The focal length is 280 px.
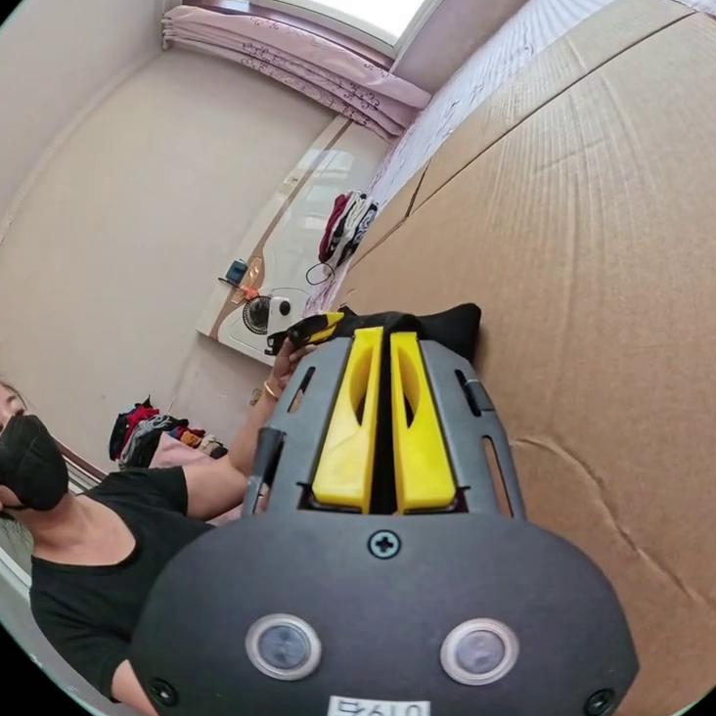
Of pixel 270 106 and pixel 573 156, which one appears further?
pixel 270 106

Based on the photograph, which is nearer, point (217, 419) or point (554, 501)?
point (554, 501)

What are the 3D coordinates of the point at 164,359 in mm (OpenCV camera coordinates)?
(-2054, 50, 2543)

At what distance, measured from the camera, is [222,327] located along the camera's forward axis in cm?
260.5

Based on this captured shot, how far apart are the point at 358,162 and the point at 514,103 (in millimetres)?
3263

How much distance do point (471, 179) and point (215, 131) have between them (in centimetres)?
385.6

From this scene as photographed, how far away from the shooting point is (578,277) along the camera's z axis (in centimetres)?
23.4

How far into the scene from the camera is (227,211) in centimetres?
271.1

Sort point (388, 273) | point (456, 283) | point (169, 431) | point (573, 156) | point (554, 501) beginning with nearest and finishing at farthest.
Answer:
point (554, 501)
point (573, 156)
point (456, 283)
point (388, 273)
point (169, 431)

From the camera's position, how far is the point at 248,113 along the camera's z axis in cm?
269.6

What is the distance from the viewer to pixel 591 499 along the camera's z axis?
151 millimetres

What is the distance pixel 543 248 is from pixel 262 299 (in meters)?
2.182

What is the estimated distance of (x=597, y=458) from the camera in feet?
0.530

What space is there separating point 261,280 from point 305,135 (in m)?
2.239

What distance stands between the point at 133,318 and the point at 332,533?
3391 millimetres

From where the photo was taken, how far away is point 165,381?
254.8 centimetres

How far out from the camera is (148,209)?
239.5 centimetres

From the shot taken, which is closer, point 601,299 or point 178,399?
point 601,299

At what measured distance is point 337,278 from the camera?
2150 mm

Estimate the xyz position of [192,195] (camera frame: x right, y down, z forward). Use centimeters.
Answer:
(-199.3, -184.6, 256.3)

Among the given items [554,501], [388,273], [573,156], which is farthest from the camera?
[388,273]

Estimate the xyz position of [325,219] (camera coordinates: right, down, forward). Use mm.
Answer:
(-397, -1587, 2931)

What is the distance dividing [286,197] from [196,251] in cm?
121.3
